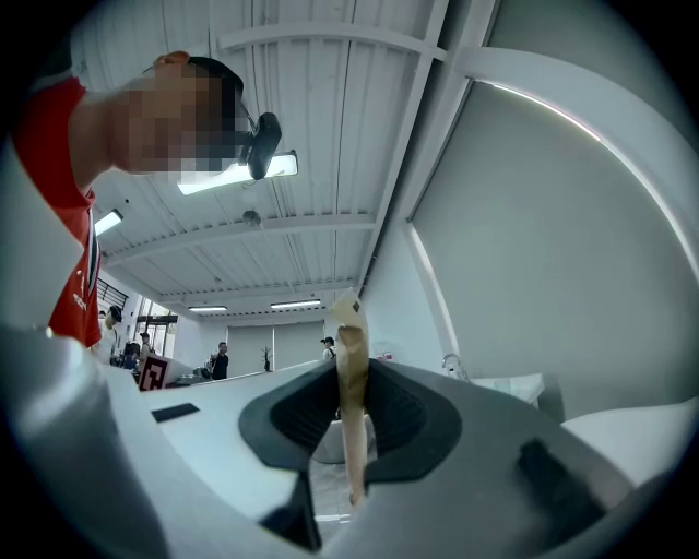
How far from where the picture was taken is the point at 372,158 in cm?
149.9

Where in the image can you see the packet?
[346, 329]

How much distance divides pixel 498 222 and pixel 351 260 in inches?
97.74

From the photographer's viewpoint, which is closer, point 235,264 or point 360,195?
point 360,195

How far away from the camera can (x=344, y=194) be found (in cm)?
186.4

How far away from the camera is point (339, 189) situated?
179.1 cm

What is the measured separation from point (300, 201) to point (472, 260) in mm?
1879

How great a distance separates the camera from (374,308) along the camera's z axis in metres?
3.134

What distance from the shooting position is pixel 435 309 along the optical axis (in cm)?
137.8

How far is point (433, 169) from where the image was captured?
1299mm

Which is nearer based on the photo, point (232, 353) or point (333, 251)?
point (333, 251)

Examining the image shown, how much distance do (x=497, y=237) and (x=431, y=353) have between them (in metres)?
1.102

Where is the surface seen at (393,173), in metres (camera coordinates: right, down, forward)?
(0.431, -1.076, 1.477)

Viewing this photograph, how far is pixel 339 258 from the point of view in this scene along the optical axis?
2.990 m

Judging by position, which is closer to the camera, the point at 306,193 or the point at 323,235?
the point at 306,193

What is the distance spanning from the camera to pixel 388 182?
1.578 m

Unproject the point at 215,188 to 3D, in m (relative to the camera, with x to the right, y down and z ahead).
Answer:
(-1.496, -1.003, 1.380)

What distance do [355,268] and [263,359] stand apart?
11.778 feet
